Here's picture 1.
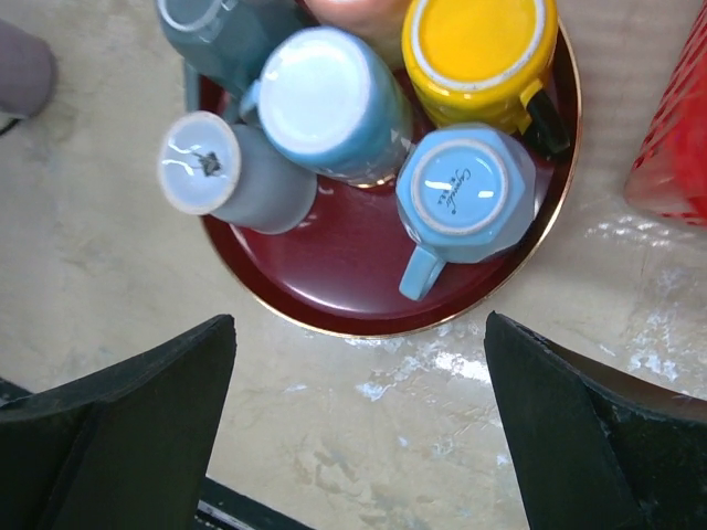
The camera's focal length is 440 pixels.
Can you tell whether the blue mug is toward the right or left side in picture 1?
right
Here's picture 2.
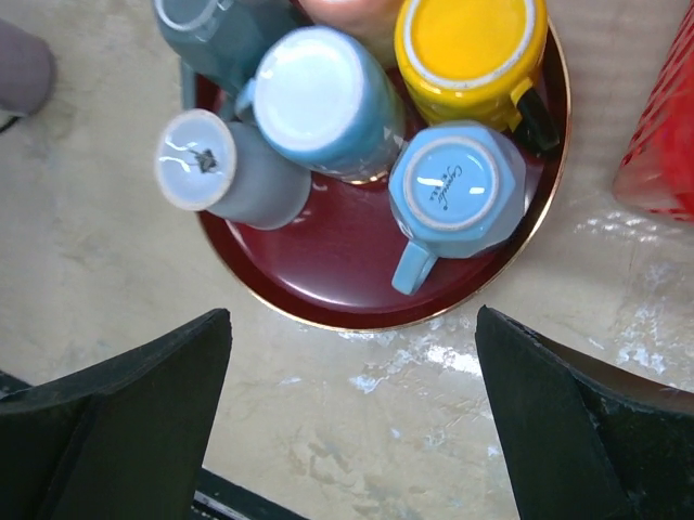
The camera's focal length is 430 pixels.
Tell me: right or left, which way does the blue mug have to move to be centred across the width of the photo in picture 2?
left
